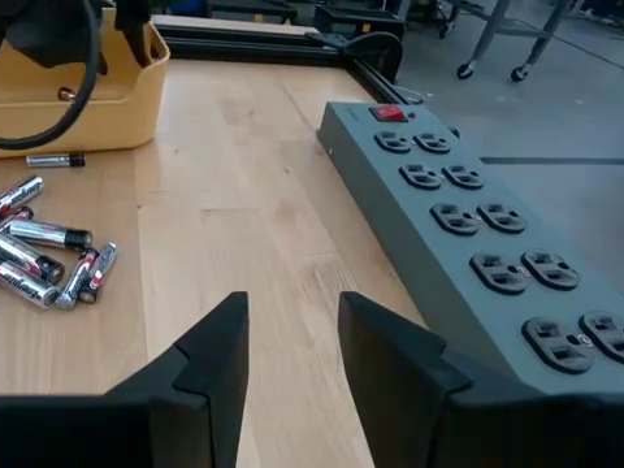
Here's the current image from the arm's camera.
**Question:** Select the object closer to the gripper's fingertips: the slim dark battery at (x=8, y=247) or the yellow tray at (x=13, y=86).
**Answer:** slim dark battery

**Question:** Relative to the photo, should the silver battery at (x=31, y=287) be pushed down or up so it arrives at the yellow tray at (x=13, y=86)?
**Answer:** up

**Question:** Seen from the camera, does the yellow tray at (x=13, y=86) appear closer or farther than the silver battery at (x=31, y=287)?
**Answer:** farther

**Question:** Tell me if the fingertips are on the left or right side of the silver battery at (x=31, y=287) as seen in the image.
**Answer:** right

